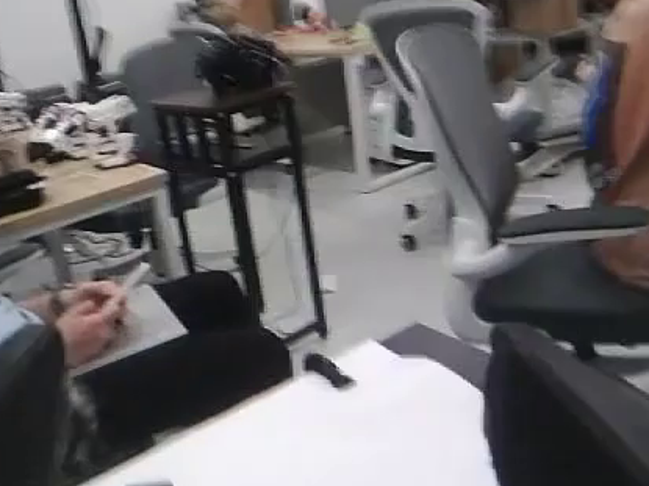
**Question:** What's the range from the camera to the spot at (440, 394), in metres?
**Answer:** about 0.816 metres

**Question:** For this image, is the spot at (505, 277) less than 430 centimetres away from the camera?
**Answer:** yes

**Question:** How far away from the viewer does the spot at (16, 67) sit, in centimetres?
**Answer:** about 369.1 centimetres

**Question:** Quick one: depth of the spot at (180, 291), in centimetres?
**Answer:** about 154.6 centimetres

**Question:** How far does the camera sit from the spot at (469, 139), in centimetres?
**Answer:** about 162.1 centimetres

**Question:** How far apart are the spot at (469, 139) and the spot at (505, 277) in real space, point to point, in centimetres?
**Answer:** about 32.0 centimetres

